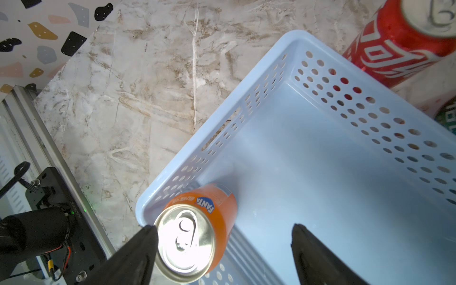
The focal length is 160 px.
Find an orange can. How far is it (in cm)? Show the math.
Position in the image: (193, 224)
Opposite edges: (157, 218), (227, 243)
Apparent size = sqrt((227 - 157)**2 + (243 - 218)**2) = 74 px
Physical size ~ 6.1 cm
Distance = focal length * physical size / apparent size = 160 * 6.1 / 74 = 13.2 cm
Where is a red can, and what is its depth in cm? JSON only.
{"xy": [407, 38], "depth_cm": 12.2}
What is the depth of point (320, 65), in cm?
17.2
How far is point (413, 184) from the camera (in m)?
0.193
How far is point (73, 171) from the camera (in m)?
0.297
